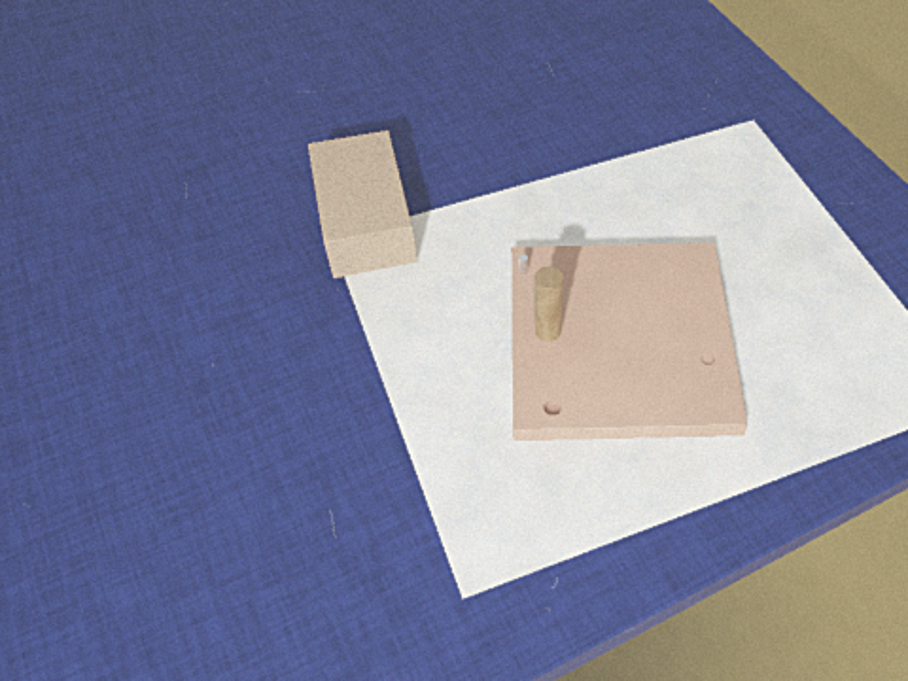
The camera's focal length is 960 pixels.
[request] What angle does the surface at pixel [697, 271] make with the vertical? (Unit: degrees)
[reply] 90°.
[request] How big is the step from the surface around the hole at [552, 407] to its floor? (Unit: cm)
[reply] 0.6 cm.
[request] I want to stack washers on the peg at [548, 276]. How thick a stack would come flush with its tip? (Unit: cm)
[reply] 7.0 cm.
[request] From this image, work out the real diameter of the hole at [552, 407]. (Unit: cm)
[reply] 1.4 cm.
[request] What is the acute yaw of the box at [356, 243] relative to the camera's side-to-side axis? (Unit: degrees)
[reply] 79°.
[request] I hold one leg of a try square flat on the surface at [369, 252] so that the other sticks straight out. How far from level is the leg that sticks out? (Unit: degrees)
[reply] 0°.
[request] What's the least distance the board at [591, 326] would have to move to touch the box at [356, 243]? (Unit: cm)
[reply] 8.5 cm.
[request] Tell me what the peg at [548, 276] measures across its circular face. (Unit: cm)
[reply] 2.2 cm.
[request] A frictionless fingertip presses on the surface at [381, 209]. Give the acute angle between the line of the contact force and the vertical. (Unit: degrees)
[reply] 0°.
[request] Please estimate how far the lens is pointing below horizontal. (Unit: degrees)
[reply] 53°.
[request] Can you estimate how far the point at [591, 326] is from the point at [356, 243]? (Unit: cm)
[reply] 21.6 cm.
